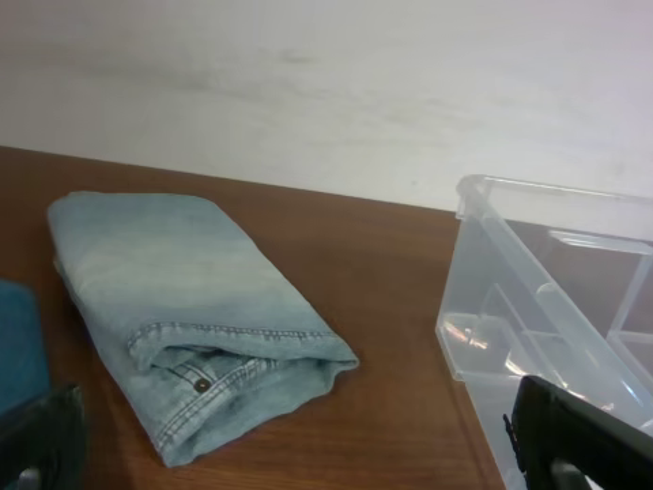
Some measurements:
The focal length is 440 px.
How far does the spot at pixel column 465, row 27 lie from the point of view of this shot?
Approximately 53.0 centimetres.

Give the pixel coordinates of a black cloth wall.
Not in the image.

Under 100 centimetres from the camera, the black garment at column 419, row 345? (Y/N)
Not in view.

